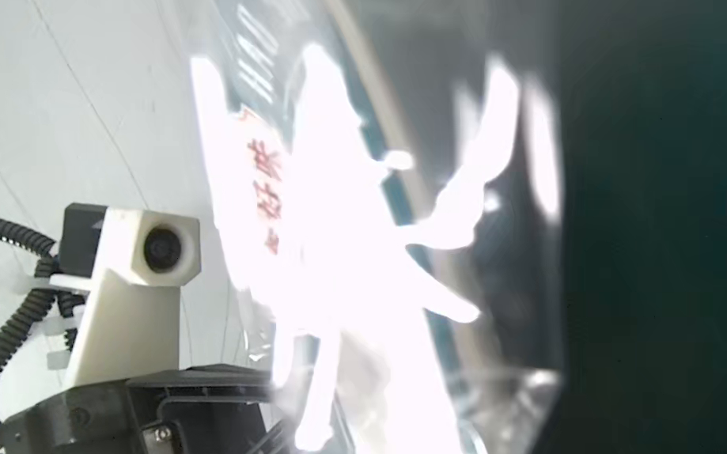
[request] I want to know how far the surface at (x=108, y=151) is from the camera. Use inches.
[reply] Roughly 27.4 inches from the viewpoint.
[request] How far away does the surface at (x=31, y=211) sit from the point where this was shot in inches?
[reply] Around 27.4 inches.
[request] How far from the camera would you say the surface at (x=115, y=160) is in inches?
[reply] It's about 27.5 inches away.
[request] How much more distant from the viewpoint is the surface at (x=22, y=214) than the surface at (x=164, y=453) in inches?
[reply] 18.6 inches.
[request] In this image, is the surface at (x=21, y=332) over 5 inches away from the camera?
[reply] yep
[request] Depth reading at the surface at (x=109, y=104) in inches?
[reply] The camera is 27.2 inches from the surface at (x=109, y=104).
